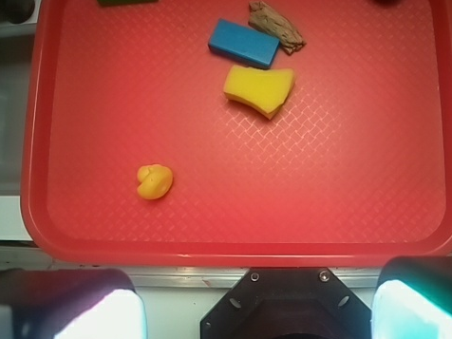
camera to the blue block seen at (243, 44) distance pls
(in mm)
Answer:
about 287 millimetres
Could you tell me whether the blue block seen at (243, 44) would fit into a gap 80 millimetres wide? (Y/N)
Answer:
Y
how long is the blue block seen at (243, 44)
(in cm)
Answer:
about 5.9 centimetres
